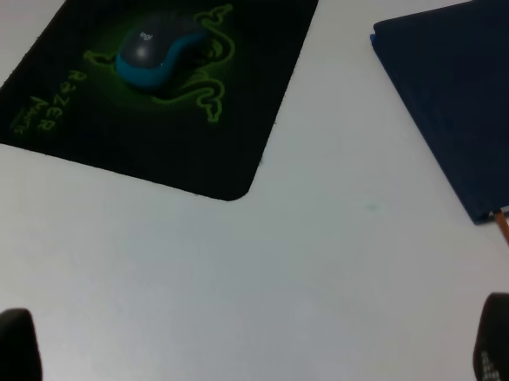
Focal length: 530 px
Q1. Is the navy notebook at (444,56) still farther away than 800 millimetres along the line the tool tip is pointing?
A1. No.

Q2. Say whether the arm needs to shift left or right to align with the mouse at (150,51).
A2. Hmm, left.

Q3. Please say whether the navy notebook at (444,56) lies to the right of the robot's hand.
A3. Yes.

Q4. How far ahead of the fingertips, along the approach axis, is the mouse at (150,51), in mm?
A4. Around 365 millimetres forward.

